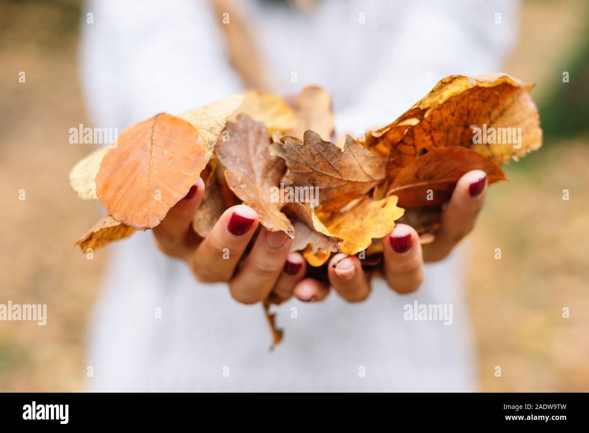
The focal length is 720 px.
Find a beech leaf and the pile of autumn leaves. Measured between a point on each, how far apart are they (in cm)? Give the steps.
Beech leaf: pixel (150, 170), depth ≈ 42.0 cm
Pile of autumn leaves: pixel (306, 160), depth ≈ 44.6 cm
Offset across the image ≈ 9.3 cm
Depth offset = 44.6 - 42.0 = 2.6 cm
Distance = sqrt(offset across the image^2 + depth offset^2) = sqrt(9.3^2 + 2.6^2) = 9.7 cm
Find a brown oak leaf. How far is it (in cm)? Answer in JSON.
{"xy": [329, 168], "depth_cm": 45.0}
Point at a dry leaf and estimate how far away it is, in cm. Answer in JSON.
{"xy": [461, 121], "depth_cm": 45.8}
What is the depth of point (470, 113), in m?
0.46
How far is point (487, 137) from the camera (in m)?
0.47
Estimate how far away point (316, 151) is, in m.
0.44
